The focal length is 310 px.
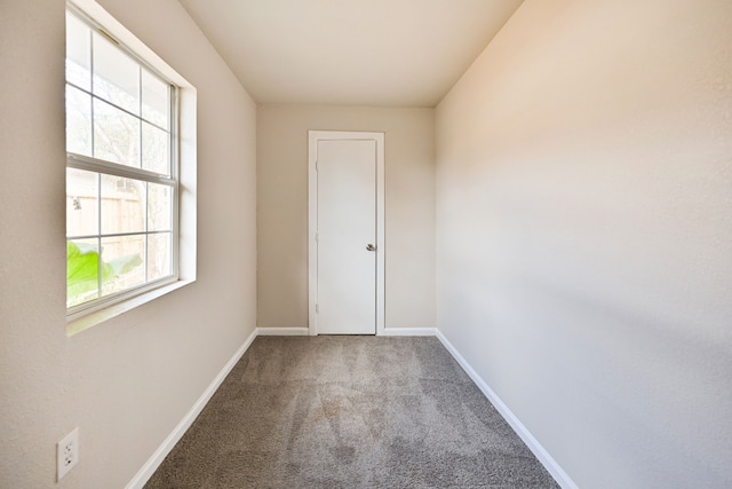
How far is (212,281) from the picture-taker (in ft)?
7.12

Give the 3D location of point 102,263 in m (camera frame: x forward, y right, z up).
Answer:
(1.32, -1.13, -0.08)

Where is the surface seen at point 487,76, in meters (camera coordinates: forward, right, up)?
(2.18, 0.86, 1.19)

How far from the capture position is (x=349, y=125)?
332 centimetres

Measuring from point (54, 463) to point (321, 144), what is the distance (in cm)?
296

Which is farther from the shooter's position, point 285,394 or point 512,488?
point 285,394

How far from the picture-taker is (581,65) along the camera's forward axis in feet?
4.28

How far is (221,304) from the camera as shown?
92.1 inches

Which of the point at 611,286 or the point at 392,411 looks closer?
the point at 611,286

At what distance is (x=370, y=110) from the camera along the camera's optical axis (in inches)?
131

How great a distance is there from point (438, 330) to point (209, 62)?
3.11 metres

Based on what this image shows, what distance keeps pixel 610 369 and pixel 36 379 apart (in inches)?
76.3

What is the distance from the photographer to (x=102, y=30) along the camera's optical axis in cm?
130

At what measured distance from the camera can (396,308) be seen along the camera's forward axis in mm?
3410

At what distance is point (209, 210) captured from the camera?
2125 millimetres

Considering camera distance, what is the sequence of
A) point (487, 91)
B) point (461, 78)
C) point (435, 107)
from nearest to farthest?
1. point (487, 91)
2. point (461, 78)
3. point (435, 107)

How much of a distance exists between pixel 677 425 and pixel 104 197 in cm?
224

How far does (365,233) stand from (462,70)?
1739 mm

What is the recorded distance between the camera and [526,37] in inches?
67.2

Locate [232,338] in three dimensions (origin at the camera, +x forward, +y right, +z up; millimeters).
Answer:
(2605, -1124, -791)

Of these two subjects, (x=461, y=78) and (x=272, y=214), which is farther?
(x=272, y=214)

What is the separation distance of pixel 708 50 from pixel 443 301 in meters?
2.58

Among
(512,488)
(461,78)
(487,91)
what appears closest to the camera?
(512,488)
